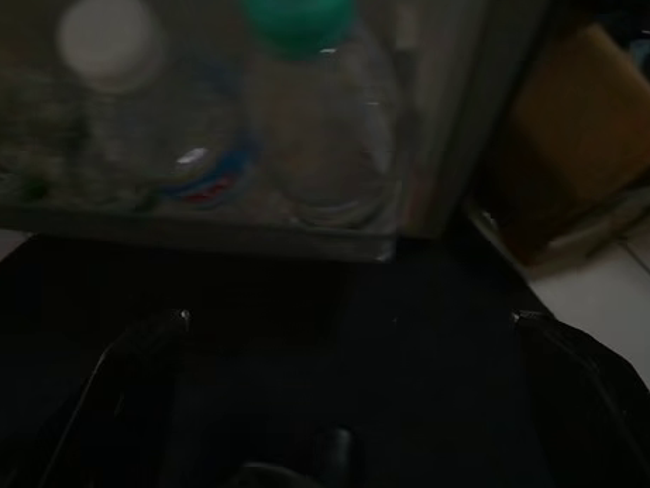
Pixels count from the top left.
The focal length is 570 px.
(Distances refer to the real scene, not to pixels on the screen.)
point-to-point distance pixel (x=556, y=402)–pixel (x=389, y=315) - 54.0 centimeters.
distance between pixel (x=392, y=477) and pixel (x=299, y=10) - 55.3 centimeters.
pixel (x=456, y=107) depth - 29.4 centimeters.
far object pixel (x=392, y=477) vs pixel (x=299, y=10) - Pixel (x=392, y=477).
